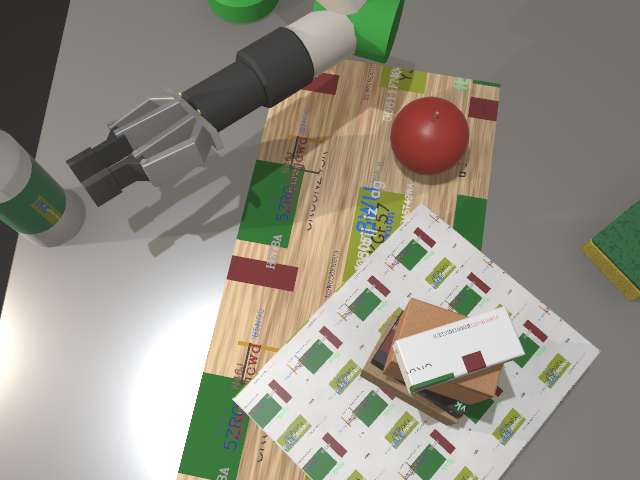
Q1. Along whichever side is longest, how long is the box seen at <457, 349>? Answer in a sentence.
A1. Along its longest axis, the box seen at <457, 349> measures 3 inches.

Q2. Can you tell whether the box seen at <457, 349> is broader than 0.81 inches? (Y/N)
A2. Y

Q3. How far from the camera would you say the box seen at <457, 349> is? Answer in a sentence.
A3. In this image, the depth of the box seen at <457, 349> is roughly 14 inches.

